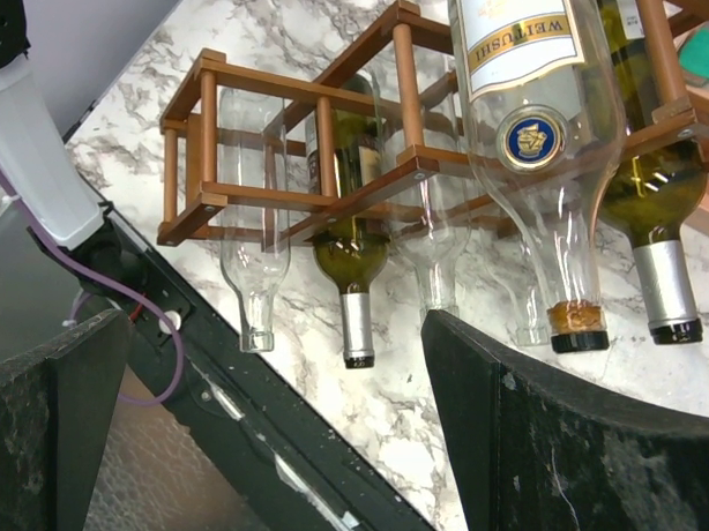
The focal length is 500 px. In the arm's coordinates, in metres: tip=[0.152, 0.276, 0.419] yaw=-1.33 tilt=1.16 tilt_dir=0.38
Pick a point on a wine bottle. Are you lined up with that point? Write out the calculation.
Wine bottle: at (654, 193)
Spot straight below the gripper: (408, 374)
Offset right in the image ≈ 0.189 m
Offset up in the image ≈ 0.110 m
Image right, in the arm's axes = (cos(yaw), sin(yaw)) = (cos(-1.33), sin(-1.33)) = (0.238, -0.971)
Image up, in the arm's axes = (-sin(yaw), cos(yaw)) = (0.971, 0.238)
Move = offset right × image right + offset up × image up = 0.189 × (0.238, -0.971) + 0.110 × (0.971, 0.238) = (0.152, -0.157) m
New position = tip + move = (0.152, 0.276) + (0.152, -0.157) = (0.304, 0.119) m
Length of the move = √(0.152² + (-0.157)²) = 0.219 m
Lined up (within 0.02 m)? 0.219 ≥ 0.02, so no
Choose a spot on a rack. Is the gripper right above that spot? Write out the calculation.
Rack: at (691, 116)
Spot straight below the gripper: (408, 374)
Offset right in the image ≈ 0.188 m
Offset up in the image ≈ 0.129 m
Image right, in the arm's axes = (cos(yaw), sin(yaw)) = (cos(-1.33), sin(-1.33)) = (0.238, -0.971)
Image up, in the arm's axes = (-sin(yaw), cos(yaw)) = (0.971, 0.238)
Move = offset right × image right + offset up × image up = 0.188 × (0.238, -0.971) + 0.129 × (0.971, 0.238) = (0.170, -0.152) m
New position = tip + move = (0.152, 0.276) + (0.170, -0.152) = (0.322, 0.124) m
Length of the move = √(0.170² + (-0.152)²) = 0.228 m
Lined up (within 0.02 m)? 0.228 ≥ 0.02, so no
